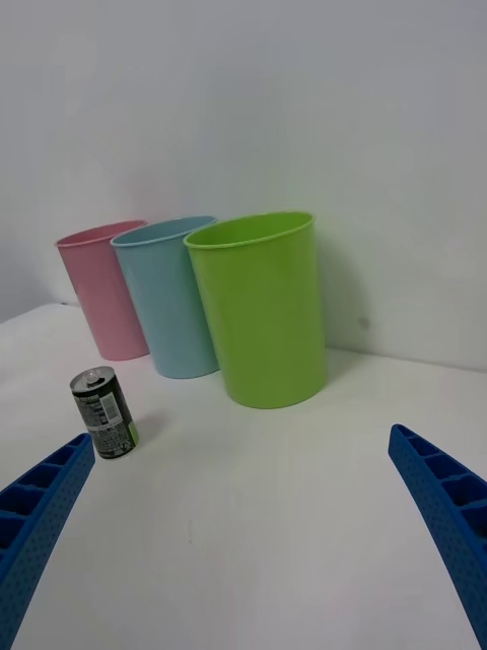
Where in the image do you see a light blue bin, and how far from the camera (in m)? (171, 296), 0.566 meters
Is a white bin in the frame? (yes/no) no
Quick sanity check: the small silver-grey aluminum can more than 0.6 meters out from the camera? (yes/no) no
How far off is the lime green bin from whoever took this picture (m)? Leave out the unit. 0.457
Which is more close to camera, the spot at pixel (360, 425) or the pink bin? spot at pixel (360, 425)
